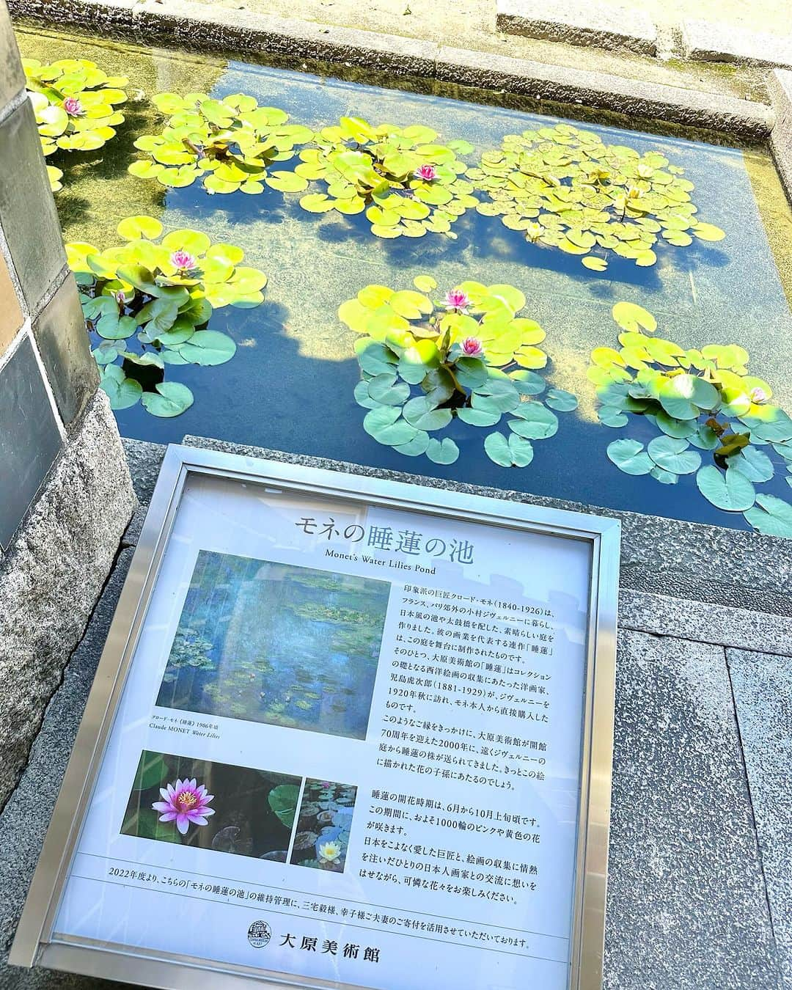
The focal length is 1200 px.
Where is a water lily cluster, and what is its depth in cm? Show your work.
Position in the image: (589, 195)
Edge pixels: (468, 171), (721, 231)
Size in pixels = √((721 − 468)² + (231 − 171)²) = 260 px
Physical size ≈ 95.0 cm
Depth = focal length × physical size / size in pixels = 1200 × 95.0 / 260 = 438.5 cm
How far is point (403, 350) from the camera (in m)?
3.44
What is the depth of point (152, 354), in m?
3.38
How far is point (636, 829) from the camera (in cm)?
231.0
